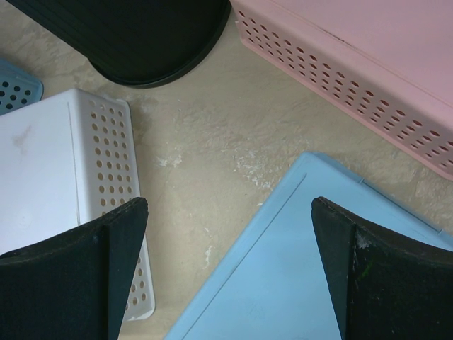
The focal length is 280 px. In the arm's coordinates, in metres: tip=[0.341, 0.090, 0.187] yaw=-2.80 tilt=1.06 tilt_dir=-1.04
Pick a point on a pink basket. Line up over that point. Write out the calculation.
Pink basket: at (376, 58)
Spot straight below the gripper: (265, 206)
Error right in the picture ~ 0.093 m
Error up in the picture ~ 0.113 m
Picture right, in the arm's axes = (cos(yaw), sin(yaw)) = (cos(-2.80), sin(-2.80)) = (-0.942, -0.335)
Picture up, in the arm's axes = (-sin(yaw), cos(yaw)) = (0.335, -0.942)
Move = error right * picture right + error up * picture up = 0.093 * (-0.942, -0.335) + 0.113 * (0.335, -0.942) = (-0.050, -0.138) m
New position = tip + move = (0.341, 0.090) + (-0.050, -0.138) = (0.291, -0.048) m
Distance to move = sqrt((-0.050)**2 + (-0.138)**2) = 0.147 m
Already lined up (within 0.02 m)? 0.147 >= 0.02, so no
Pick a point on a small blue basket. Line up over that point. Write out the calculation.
Small blue basket: at (21, 90)
Spot straight below the gripper: (265, 206)
Error right in the picture ~ -0.381 m
Error up in the picture ~ 0.182 m
Picture right, in the arm's axes = (cos(yaw), sin(yaw)) = (cos(-2.80), sin(-2.80)) = (-0.942, -0.335)
Picture up, in the arm's axes = (-sin(yaw), cos(yaw)) = (0.335, -0.942)
Move = error right * picture right + error up * picture up = -0.381 * (-0.942, -0.335) + 0.182 * (0.335, -0.942) = (0.420, -0.044) m
New position = tip + move = (0.341, 0.090) + (0.420, -0.044) = (0.761, 0.046) m
Distance to move = sqrt(0.420**2 + (-0.044)**2) = 0.422 m
Already lined up (within 0.02 m)? 0.422 >= 0.02, so no
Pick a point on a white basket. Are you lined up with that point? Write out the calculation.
White basket: at (68, 166)
Spot straight below the gripper: (265, 206)
Error right in the picture ~ -0.216 m
Error up in the picture ~ 0.047 m
Picture right, in the arm's axes = (cos(yaw), sin(yaw)) = (cos(-2.80), sin(-2.80)) = (-0.942, -0.335)
Picture up, in the arm's axes = (-sin(yaw), cos(yaw)) = (0.335, -0.942)
Move = error right * picture right + error up * picture up = -0.216 * (-0.942, -0.335) + 0.047 * (0.335, -0.942) = (0.219, 0.028) m
New position = tip + move = (0.341, 0.090) + (0.219, 0.028) = (0.560, 0.118) m
Distance to move = sqrt(0.219**2 + 0.028**2) = 0.221 m
Lined up (within 0.02 m)? 0.221 >= 0.02, so no
